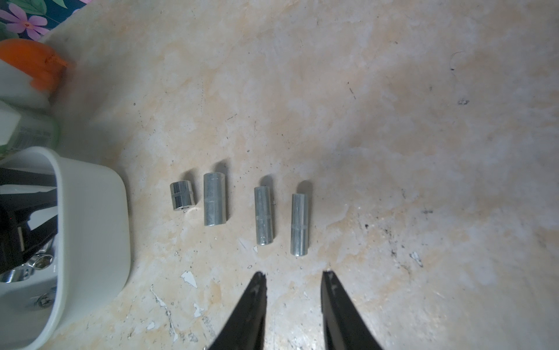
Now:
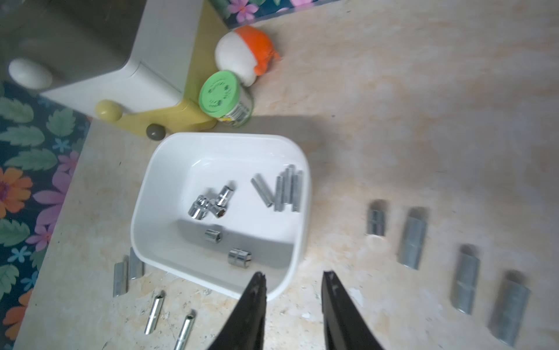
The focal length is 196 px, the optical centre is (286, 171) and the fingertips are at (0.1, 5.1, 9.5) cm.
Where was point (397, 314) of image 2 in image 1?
[225, 277]
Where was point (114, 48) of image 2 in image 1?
out of view
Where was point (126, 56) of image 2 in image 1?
out of view
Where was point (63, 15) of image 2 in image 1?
out of view
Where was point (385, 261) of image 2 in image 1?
[204, 230]
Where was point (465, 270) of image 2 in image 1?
[257, 202]
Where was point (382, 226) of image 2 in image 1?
[188, 195]
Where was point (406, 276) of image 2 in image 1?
[224, 235]
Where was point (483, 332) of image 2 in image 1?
[289, 254]
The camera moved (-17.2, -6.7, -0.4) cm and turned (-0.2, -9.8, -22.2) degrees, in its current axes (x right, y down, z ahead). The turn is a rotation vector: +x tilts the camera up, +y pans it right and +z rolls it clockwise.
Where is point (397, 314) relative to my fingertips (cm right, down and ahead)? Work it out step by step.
Same point in image 1: (225, 277)
Lens distortion: small
With the camera's turn undone = (225, 277) rotated by (0.2, 9.8, 22.2) degrees = (227, 248)
Shift in x = 227 - 397 = -170 px
Pixels from centre = 227 - 286 = -59 px
Depth = (focal length * move right - pixels from centre * move ahead) / shift = (196 * (-17.2) - (-59) * (-0.4)) / (-170) = (-3371.2 - 23.6) / (-170) = -3394.8 / (-170) = 20.0 cm
Right of the camera: about 11.3 cm
Down from the camera: about 13.7 cm
From the fingertips = (right, down, depth) - fingertips = (11.3, 13.7, 20.0) - (0.1, 5.1, 9.5) = (11.2, 8.6, 10.5) cm
Between the fingers? no
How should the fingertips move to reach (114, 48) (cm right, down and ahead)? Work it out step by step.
Same point in image 1: out of view, so can't triangulate
Depth: about 20.1 cm
Right of the camera: about -17.8 cm
Down from the camera: about -11.7 cm
From the fingertips = (right, down, depth) - fingertips = (-17.8, -11.7, 20.1) - (0.1, 5.1, 9.5) = (-17.9, -16.8, 10.6) cm
Between the fingers? no
